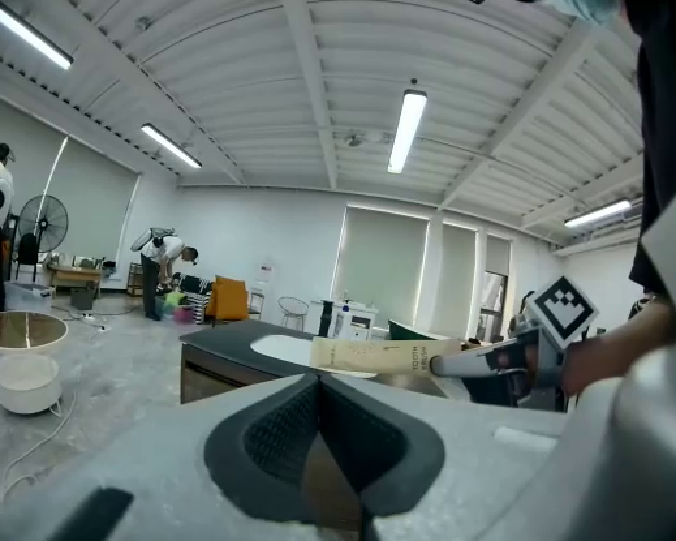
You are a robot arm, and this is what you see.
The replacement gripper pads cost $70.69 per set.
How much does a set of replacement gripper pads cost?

A set of replacement gripper pads costs $70.69.

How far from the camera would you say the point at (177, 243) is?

Approximately 2.45m.

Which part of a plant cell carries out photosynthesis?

The chloroplast

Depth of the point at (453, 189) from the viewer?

About 2.77m.

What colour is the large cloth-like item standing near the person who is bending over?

Orange

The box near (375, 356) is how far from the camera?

Close to 0.25m.

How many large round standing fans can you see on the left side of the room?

There is one large standing fan.

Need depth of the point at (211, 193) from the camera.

About 3.74m.

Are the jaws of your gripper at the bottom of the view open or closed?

The jaws look closed, with their tips touching.

